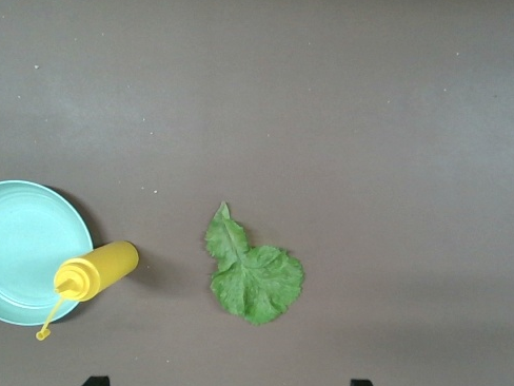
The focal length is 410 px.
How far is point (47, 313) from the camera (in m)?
0.565
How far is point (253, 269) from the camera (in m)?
0.549
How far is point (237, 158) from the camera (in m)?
0.540
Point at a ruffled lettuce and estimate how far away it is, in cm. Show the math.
Position in the image: (253, 275)
Edges: (206, 240), (288, 305)
Apparent span = sqrt((288 - 206)**2 + (305 - 240)**2) = 105 px
Physical span ~ 14.4 cm
Distance = focal length * physical span / apparent span = 410 * 14.4 / 105 = 56.2 cm
